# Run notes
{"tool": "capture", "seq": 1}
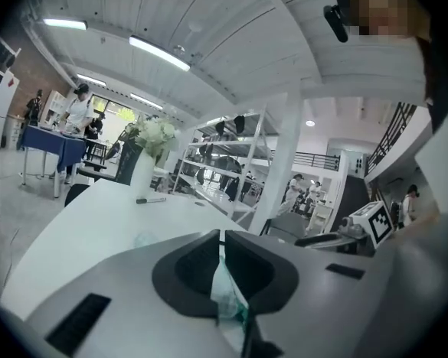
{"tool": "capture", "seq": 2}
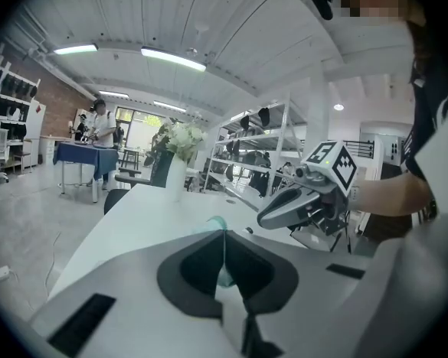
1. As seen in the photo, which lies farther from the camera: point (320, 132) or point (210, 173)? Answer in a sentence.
The farther one is point (210, 173).
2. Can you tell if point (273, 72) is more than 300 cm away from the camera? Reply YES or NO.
NO
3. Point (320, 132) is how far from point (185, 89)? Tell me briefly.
About 361.6 cm.
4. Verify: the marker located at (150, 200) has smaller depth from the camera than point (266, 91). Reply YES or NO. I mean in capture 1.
YES
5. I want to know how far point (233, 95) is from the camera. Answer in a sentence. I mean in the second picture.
The camera is 278.9 cm from point (233, 95).
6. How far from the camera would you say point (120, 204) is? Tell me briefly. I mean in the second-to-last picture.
29.9 cm from the camera.
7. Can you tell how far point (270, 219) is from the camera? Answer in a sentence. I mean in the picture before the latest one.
The camera is 139.9 cm from point (270, 219).
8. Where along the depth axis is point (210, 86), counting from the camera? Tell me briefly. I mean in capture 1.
207.2 cm.
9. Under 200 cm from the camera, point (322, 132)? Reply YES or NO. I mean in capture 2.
YES
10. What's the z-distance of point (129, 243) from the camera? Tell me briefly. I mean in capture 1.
18.5 cm or so.
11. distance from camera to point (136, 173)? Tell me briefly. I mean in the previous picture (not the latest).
Close to 34.9 cm.
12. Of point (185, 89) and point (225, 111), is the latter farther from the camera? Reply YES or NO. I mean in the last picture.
YES
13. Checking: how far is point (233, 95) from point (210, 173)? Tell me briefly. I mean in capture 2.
228.1 cm or so.
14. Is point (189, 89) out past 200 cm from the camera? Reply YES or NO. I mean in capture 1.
YES
